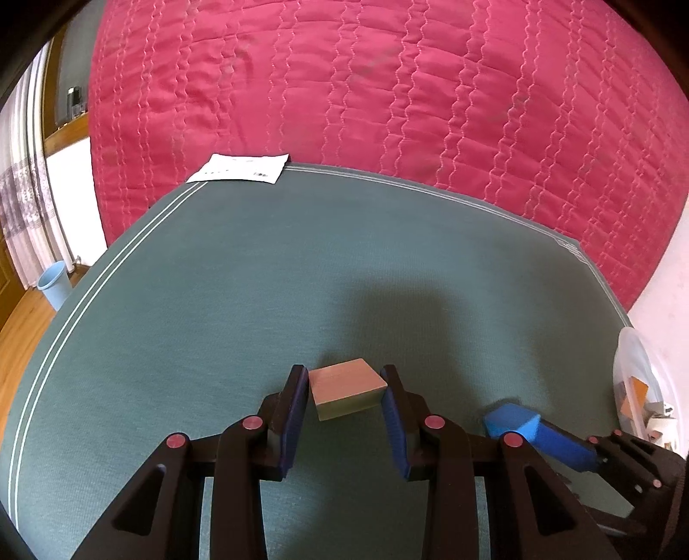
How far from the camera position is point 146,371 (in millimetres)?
135

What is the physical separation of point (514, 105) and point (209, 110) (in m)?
0.53

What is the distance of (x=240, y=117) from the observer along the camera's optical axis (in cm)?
34.9

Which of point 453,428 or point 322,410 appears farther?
point 322,410

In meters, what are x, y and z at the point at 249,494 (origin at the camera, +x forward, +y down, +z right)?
(0.051, 0.048, -0.024)

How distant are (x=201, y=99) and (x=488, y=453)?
570 mm

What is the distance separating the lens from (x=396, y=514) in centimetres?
10.4

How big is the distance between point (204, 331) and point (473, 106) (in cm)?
47.9

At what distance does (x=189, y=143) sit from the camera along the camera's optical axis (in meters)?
0.37

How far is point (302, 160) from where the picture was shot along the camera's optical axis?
40.4cm

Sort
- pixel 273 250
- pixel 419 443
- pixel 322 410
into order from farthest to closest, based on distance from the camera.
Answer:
pixel 273 250 → pixel 322 410 → pixel 419 443

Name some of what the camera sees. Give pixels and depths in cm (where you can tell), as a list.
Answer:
- red quilt (388, 85): 30.9 cm
- green table mat (259, 280): 20.5 cm
- white paper (241, 169): 35.2 cm
- tan wooden block (346, 387): 11.2 cm
- blue bin (54, 284)
- blue block (511, 421): 12.5 cm

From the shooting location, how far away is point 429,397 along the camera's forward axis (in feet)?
0.51

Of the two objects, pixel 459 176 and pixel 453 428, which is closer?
pixel 453 428

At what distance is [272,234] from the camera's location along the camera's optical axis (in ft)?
0.82

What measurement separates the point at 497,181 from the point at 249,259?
0.44m

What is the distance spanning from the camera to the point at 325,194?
0.33m

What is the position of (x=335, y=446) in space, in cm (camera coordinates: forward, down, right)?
(12.8, 7.7, -0.6)
